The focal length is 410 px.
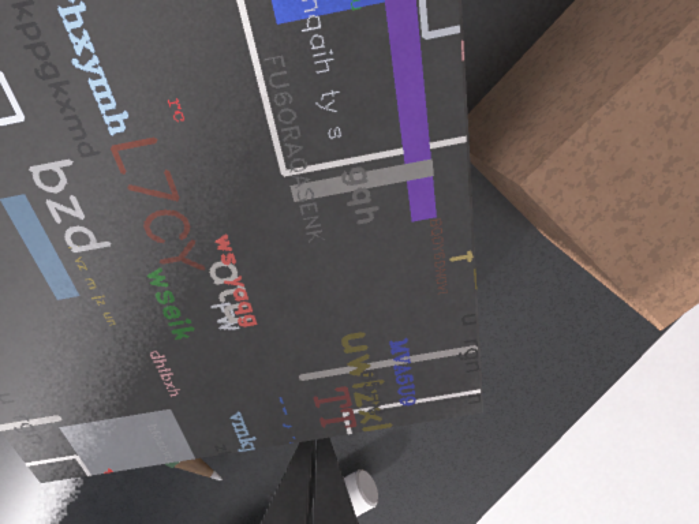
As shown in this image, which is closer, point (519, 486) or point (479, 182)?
point (479, 182)

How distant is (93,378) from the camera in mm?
105

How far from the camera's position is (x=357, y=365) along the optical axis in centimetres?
10.6

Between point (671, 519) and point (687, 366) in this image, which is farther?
point (687, 366)

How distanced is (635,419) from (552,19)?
1.759 feet

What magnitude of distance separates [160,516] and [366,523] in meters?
0.10

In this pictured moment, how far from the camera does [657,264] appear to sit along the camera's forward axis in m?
0.08

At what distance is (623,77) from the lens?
71 millimetres

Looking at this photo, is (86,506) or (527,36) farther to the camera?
(86,506)

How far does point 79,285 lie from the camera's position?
0.307 feet

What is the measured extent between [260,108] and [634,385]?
0.59 metres

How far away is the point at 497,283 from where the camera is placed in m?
0.15

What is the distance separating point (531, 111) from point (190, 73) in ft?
0.23

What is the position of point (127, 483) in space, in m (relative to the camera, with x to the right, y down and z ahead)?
(-0.101, 0.101, 0.187)

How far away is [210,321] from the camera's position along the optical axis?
0.324ft

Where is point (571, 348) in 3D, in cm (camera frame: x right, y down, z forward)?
(8.8, 3.4, 16.3)

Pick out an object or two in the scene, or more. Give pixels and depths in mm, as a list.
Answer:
- box (231,227): 89 mm

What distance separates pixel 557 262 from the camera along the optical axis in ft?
0.48
